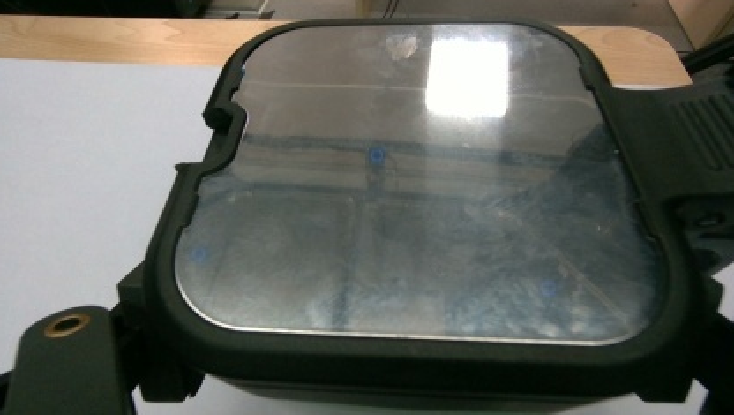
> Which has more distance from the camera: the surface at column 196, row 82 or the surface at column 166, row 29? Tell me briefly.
That would be the surface at column 166, row 29.
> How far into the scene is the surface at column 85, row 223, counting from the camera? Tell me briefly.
The camera is 16.7 centimeters from the surface at column 85, row 223.
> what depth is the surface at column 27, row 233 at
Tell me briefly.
16.5 centimeters, roughly.
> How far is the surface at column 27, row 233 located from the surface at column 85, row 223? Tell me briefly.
Roughly 2.5 centimeters in a straight line.
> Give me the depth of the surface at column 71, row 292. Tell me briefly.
Its depth is about 14.8 centimeters.
